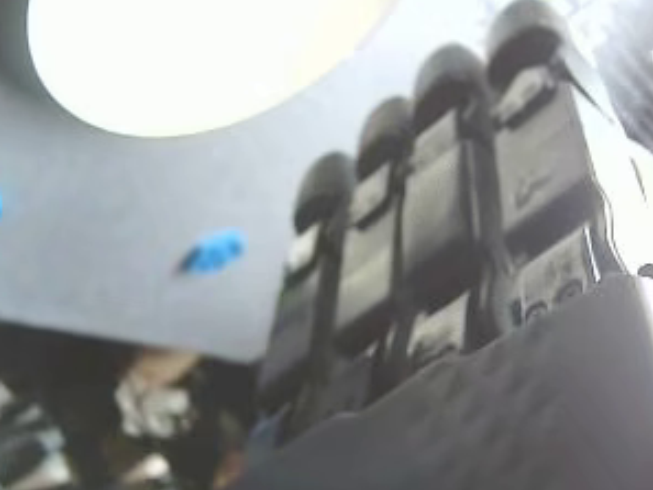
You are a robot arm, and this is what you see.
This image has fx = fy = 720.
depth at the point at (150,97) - 35.8 centimetres.
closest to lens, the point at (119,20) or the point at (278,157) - The point at (119,20).
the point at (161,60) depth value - 36.0 centimetres.
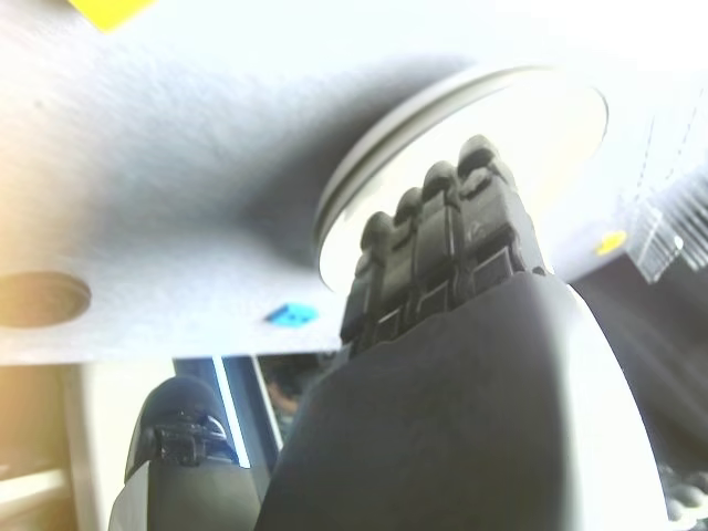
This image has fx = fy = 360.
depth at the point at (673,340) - 82.3 centimetres.
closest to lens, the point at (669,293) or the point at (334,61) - The point at (334,61).
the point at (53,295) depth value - 18.8 centimetres.
